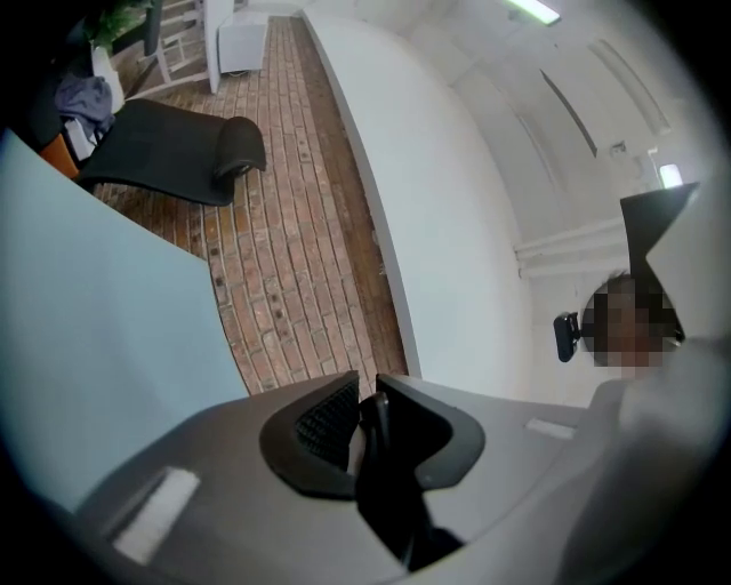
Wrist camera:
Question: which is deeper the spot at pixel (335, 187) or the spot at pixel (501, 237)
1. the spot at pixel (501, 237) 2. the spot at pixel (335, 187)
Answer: 1

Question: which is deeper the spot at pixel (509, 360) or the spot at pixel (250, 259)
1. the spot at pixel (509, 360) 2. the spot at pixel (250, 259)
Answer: 1

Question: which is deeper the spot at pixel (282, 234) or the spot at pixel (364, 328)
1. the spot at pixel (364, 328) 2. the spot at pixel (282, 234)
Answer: 1

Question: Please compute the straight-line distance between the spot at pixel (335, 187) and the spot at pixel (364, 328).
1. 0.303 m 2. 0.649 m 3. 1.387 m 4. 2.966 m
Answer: 2

